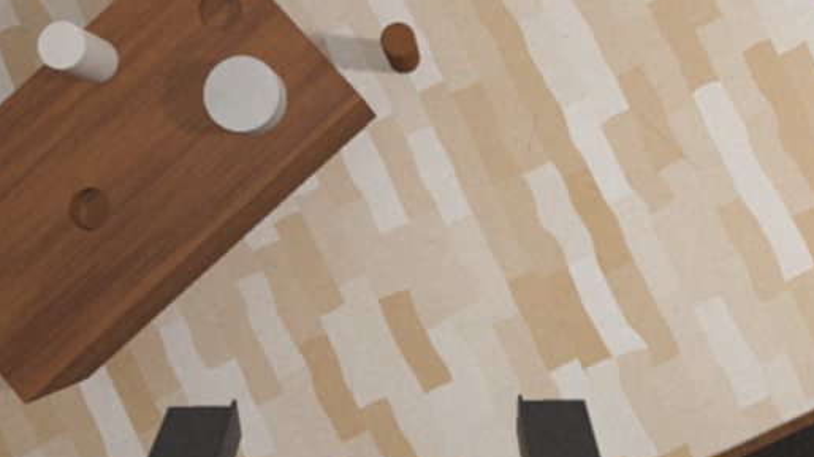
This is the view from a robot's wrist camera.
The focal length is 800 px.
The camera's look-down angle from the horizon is 86°.
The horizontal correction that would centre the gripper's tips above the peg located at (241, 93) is 12.7 cm.
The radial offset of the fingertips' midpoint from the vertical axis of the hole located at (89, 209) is 16.5 cm.
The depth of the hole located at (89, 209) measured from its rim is 1.0 cm.
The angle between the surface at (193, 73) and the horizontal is 0°.
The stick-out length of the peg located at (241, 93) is 1.6 cm.
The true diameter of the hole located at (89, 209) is 2.0 cm.
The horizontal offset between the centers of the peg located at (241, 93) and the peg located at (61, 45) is 7.7 cm.
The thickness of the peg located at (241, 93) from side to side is 3.4 cm.
